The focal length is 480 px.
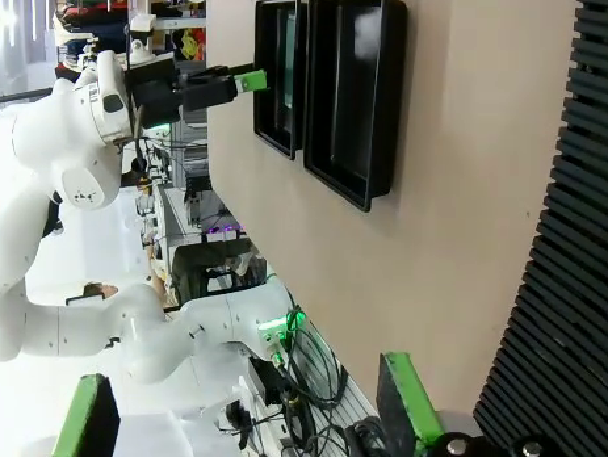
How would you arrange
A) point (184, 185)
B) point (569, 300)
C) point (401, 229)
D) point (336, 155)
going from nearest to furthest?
point (569, 300) → point (401, 229) → point (336, 155) → point (184, 185)

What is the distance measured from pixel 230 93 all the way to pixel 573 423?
19.02 inches

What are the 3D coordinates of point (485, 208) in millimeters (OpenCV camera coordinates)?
(125, -15, 311)

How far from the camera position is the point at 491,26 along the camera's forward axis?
275 millimetres

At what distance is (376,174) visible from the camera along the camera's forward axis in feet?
1.290

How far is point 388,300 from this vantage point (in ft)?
1.459

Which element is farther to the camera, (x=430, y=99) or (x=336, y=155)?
(x=336, y=155)

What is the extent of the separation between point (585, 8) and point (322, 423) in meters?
0.970

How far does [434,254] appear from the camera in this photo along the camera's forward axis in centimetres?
37.1

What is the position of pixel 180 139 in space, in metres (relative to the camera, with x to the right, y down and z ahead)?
(-0.652, -0.477, 2.451)

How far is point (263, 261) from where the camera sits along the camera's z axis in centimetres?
341.2

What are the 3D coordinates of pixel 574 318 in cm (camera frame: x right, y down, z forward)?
(14.7, 4.6, 22.5)

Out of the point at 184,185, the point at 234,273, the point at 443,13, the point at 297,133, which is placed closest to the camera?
the point at 443,13

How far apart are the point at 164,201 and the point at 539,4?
8.768 ft

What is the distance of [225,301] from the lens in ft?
3.462

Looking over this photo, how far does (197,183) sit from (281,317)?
1.769m

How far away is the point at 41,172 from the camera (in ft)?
1.865

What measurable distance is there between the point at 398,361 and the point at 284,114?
528mm

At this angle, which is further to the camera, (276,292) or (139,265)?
(139,265)

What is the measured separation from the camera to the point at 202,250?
308.9 centimetres

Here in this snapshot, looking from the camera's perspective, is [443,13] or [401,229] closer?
[443,13]

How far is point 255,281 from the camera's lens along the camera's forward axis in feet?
11.290

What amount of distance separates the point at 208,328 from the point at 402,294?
0.675 m
